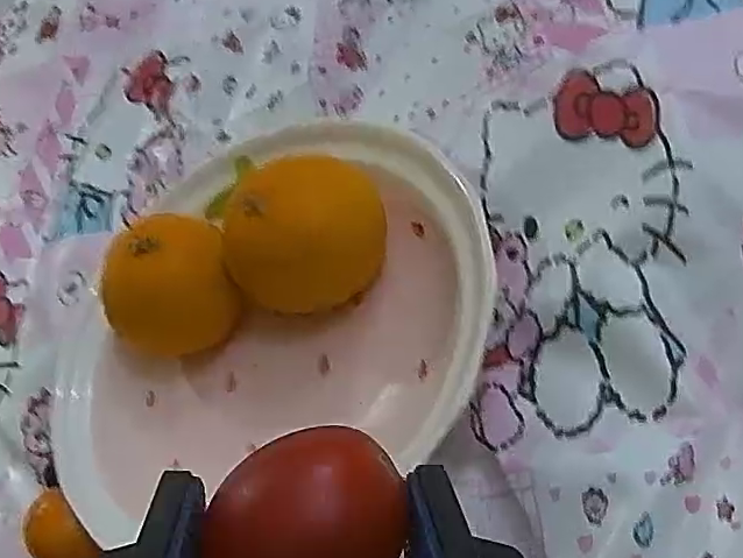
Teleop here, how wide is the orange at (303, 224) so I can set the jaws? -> It's about 0.060 meters across.
